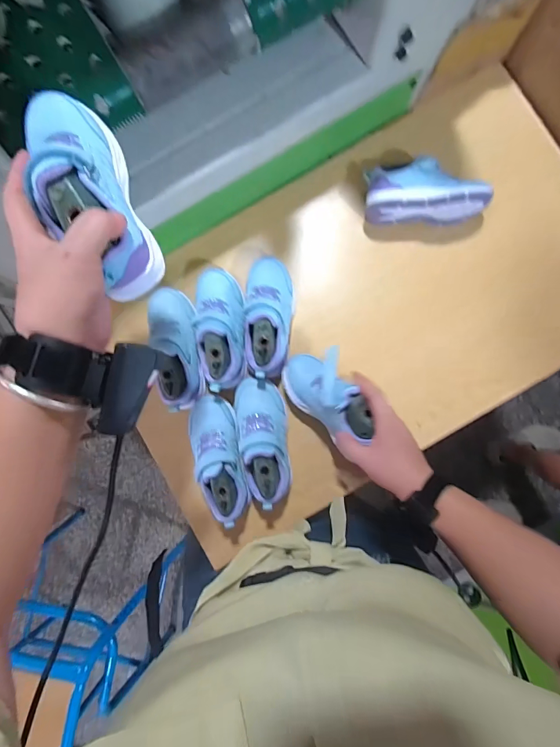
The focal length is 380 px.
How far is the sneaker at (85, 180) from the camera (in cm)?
30.6
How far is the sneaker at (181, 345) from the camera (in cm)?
55.3
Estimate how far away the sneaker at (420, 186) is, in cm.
56.5
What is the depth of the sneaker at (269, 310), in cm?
55.7
